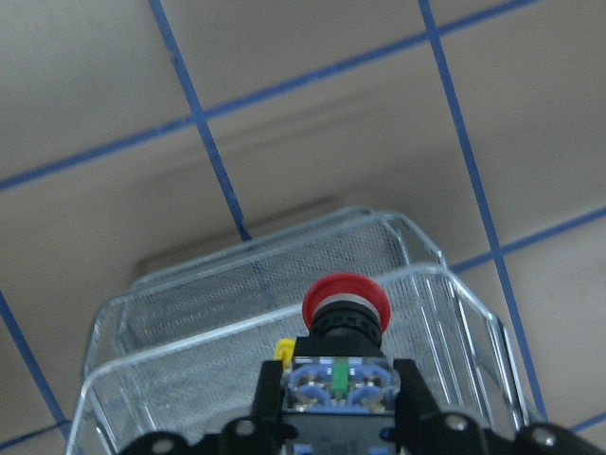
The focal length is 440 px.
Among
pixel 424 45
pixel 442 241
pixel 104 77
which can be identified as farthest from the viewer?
pixel 442 241

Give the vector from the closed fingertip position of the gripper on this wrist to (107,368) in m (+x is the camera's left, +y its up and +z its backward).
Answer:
(0.146, -0.037, -0.134)

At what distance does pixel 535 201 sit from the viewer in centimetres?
45.2

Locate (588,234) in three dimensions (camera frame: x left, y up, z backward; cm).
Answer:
(-29.7, -1.1, -46.3)

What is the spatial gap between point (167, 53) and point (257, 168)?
130mm

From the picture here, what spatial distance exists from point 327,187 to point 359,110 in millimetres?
79

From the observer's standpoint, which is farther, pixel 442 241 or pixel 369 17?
pixel 442 241

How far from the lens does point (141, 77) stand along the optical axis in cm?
39.5

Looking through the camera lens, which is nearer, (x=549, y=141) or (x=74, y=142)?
(x=74, y=142)

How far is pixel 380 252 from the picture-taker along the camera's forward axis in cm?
43.6

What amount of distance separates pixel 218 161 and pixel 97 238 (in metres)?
0.13

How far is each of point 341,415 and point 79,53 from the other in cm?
39.7

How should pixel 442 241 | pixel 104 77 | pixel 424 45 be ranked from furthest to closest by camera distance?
pixel 442 241, pixel 424 45, pixel 104 77

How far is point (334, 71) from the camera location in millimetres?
413

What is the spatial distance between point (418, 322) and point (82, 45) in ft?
1.33

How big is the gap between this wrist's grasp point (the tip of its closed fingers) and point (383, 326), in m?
0.04

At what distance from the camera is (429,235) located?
17.49 inches

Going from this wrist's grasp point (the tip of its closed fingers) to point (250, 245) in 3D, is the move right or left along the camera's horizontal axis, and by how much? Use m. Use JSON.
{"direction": "left", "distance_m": 0.067}

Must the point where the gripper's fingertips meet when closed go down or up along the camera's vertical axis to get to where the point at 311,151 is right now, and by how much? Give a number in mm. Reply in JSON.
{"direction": "up", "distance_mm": 130}

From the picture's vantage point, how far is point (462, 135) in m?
0.43

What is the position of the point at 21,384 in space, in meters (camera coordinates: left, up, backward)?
(0.278, -0.154, -0.420)

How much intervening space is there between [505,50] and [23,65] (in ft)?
1.47

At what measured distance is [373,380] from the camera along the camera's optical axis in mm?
136

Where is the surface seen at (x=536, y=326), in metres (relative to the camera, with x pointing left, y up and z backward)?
(-0.246, -0.110, -0.471)

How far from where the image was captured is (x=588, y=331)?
0.48 meters

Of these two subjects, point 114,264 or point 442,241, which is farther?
point 442,241

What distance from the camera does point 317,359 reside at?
0.14 metres
